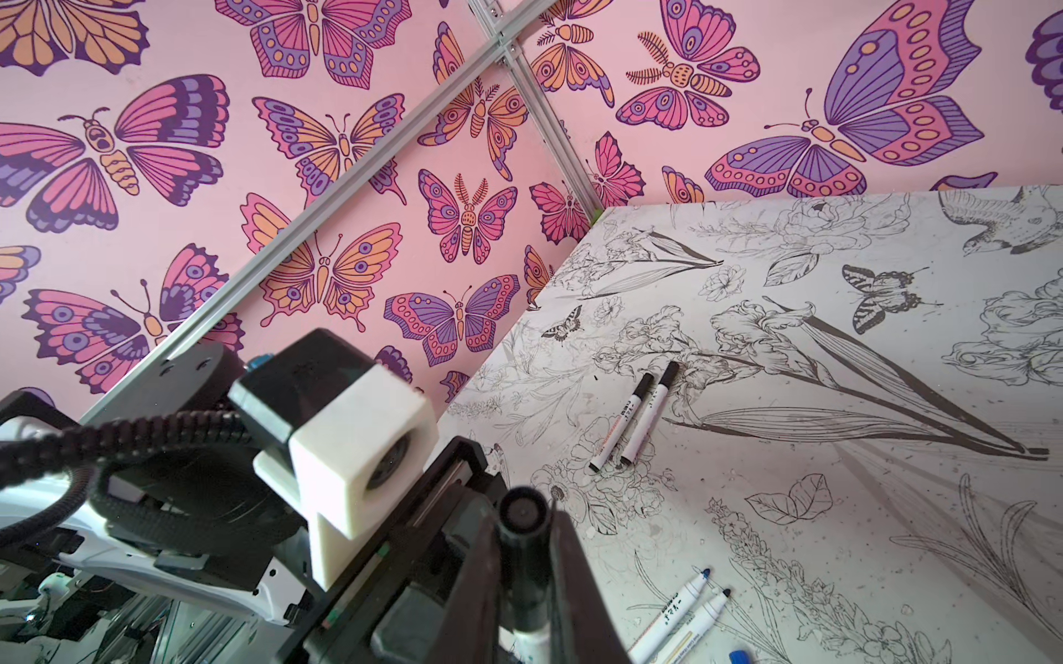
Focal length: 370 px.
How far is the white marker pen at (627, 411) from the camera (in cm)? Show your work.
Physical size ~ 13.7 cm
Opposite edges: (593, 470), (650, 373)
Size in the image = sqrt((650 - 593)**2 + (470 - 373)**2) = 113 px
Depth = focal length * physical size / size in the image = 370 * 13.7 / 113 = 44.9 cm
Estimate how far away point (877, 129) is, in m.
0.437
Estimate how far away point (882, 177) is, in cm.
46.6
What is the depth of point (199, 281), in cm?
56.1
